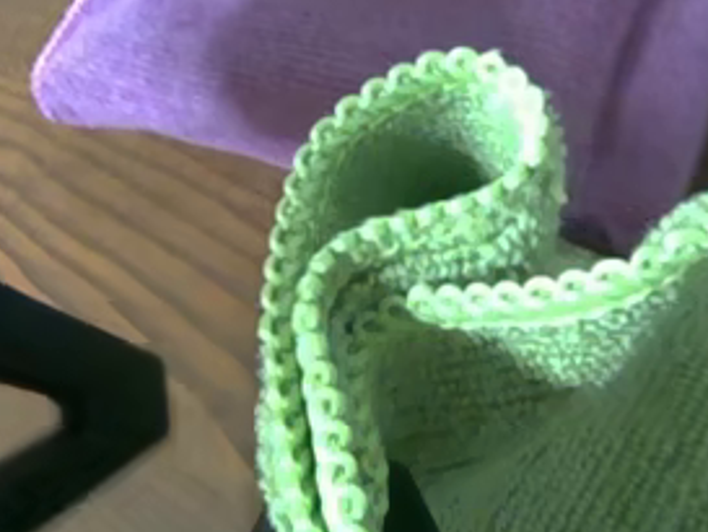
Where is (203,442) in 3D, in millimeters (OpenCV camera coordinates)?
(-39, 45, 219)

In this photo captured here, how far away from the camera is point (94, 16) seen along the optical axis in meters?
0.212

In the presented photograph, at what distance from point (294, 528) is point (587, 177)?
0.114m

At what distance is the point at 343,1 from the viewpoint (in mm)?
181

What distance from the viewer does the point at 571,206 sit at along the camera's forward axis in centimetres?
17.2

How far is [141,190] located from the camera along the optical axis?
0.891 feet

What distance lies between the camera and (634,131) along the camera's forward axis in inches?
6.72

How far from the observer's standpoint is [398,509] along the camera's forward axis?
0.273 feet

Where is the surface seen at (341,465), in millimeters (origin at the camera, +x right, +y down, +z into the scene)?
(-1, 19, 81)

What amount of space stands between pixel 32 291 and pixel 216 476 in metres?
0.105

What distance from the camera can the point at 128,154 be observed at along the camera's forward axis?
0.282m

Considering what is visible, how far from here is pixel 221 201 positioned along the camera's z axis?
0.826 ft

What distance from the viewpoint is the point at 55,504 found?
0.122 meters

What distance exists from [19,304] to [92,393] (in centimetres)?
1.9

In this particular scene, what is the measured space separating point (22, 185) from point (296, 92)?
0.532ft

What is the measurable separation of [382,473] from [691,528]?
0.269 ft

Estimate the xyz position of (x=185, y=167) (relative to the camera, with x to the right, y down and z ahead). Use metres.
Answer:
(-0.054, -0.032, 0.266)
